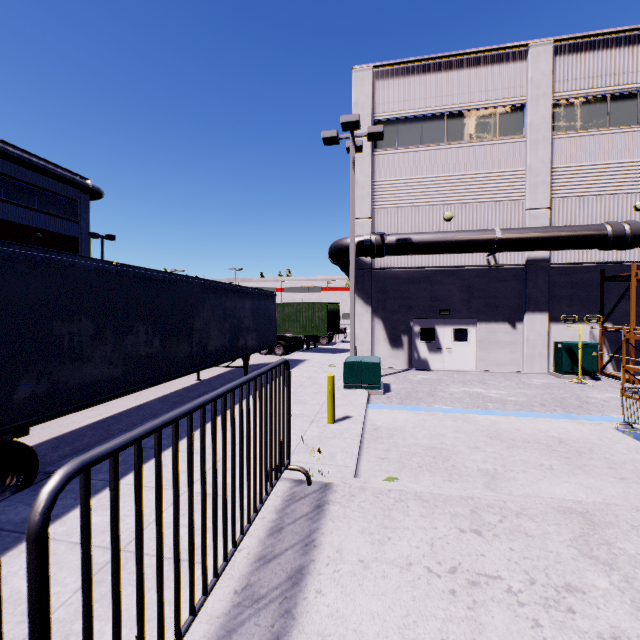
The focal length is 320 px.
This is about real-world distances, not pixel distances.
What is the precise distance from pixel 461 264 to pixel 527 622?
623 inches

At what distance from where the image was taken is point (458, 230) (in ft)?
47.0

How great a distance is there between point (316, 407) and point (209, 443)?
335cm

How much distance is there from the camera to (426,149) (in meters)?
15.7

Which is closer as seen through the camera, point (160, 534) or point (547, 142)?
point (160, 534)

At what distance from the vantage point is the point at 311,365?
1639cm

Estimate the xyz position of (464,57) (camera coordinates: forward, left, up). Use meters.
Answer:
(15.24, -6.88, 12.50)

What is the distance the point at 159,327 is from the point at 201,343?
198cm

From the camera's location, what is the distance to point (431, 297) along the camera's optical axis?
622 inches

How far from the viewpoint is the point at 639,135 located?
551 inches

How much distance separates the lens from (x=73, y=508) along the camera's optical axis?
4.50m

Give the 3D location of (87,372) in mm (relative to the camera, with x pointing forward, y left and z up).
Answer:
(6047, 4393, -992)

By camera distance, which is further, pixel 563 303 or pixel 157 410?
pixel 563 303

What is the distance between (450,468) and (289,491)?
452 centimetres

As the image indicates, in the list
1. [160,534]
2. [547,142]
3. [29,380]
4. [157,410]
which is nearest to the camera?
[160,534]

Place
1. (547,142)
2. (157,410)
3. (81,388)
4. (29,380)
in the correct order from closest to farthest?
(29,380)
(81,388)
(157,410)
(547,142)

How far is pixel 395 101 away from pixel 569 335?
13946 millimetres

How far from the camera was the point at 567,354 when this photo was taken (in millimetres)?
13664

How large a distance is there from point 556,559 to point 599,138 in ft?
63.1

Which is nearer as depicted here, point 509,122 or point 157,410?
point 157,410

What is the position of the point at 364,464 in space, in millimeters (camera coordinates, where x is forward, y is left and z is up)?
(5988, -833, -2704)

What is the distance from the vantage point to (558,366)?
14.1 metres

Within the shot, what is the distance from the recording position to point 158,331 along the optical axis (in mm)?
7965
